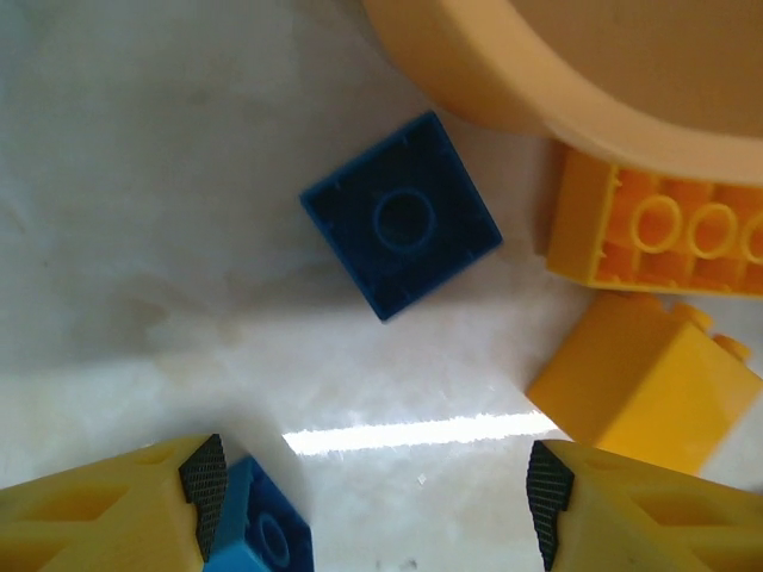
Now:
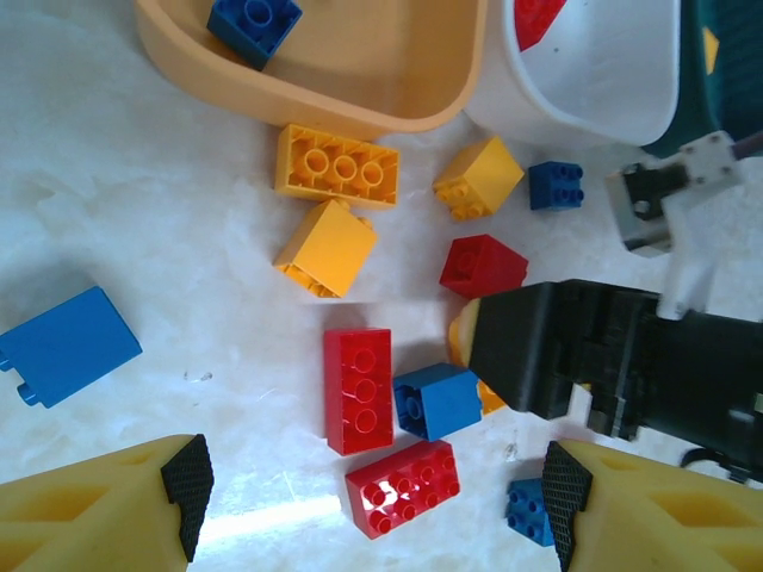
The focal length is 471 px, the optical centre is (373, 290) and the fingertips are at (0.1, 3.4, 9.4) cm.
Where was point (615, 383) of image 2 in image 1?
out of view
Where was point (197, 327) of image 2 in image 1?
[396, 494]
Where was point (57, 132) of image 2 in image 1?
[166, 208]
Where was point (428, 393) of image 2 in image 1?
out of view
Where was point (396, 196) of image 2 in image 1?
out of view
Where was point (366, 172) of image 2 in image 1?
[754, 234]
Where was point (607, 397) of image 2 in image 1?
out of view
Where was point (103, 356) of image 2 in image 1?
out of view
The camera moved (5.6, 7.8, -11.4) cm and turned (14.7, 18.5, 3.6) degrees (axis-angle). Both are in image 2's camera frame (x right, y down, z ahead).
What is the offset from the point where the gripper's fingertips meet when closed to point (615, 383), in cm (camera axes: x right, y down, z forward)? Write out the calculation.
Same point in image 1: out of view, so can't triangulate
Estimated depth: about 18.6 cm
Right of the camera = (x - centre x) * depth / focal length = (615 - 373) * 18.6 / 471 = 9.6 cm
Down from the camera = (y - centre y) * depth / focal length = (383 - 290) * 18.6 / 471 = 3.7 cm
Offset = (right, down, depth) - fingertips = (9.6, 3.7, 18.6) - (0.1, 3.4, 9.4) = (9.5, 0.3, 9.2) cm
Is that point where the fingertips would close? no
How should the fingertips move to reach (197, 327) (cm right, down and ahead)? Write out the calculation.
Same point in image 1: (396, 494)
Lens distortion: small
With the camera's turn undone = (396, 494) rotated by (-14.7, -18.5, -3.6) degrees = (251, 675)
Disparity in y = 675 - 327 = 348 px
Pixels from centre = 675 - 290 = 385 px
Depth = (focal length * move down - pixels from centre * move ahead) / disparity = (471 * 7.8 - 385 * (-11.4)) / 348 = (3673.8 - (-4389)) / 348 = 8062.8 / 348 = 23.2 cm
Right of the camera = (x - centre x) * depth / focal length = (197 - 373) * 23.2 / 471 = -8.7 cm
Down from the camera = (y - centre y) * depth / focal length = (327 - 290) * 23.2 / 471 = 1.8 cm
Offset = (right, down, depth) - fingertips = (-8.7, 1.8, 23.2) - (0.1, 3.4, 9.4) = (-8.8, -1.6, 13.8) cm
Is that point where the fingertips would close? no
